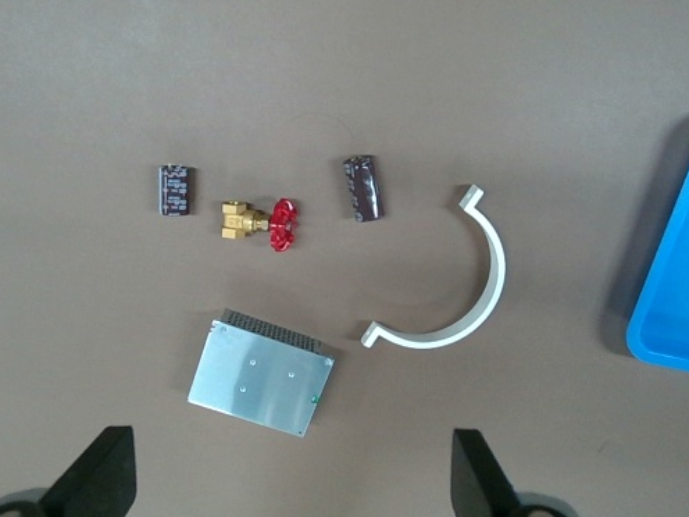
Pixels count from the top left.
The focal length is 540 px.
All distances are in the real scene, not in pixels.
Length of the straight line joining the spot at pixel x=425, y=425 and the spot at pixel x=206, y=116?
=> 41.4 centimeters.
Length of the straight line joining the spot at pixel x=492, y=492 and the spot at pixel x=316, y=474?
=> 55.5 centimeters.
Length of the straight line joining the spot at pixel x=197, y=78 and the spot at pixel x=399, y=503?
=> 52.7 centimeters.
